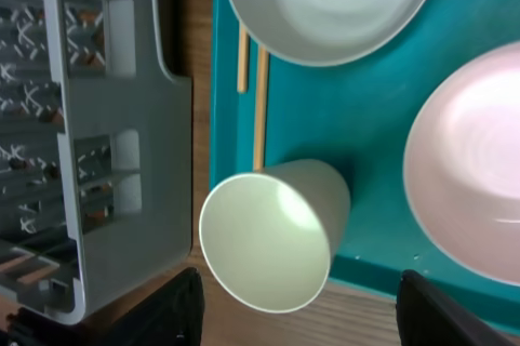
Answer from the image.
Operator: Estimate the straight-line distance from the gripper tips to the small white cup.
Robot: 5.9 inches
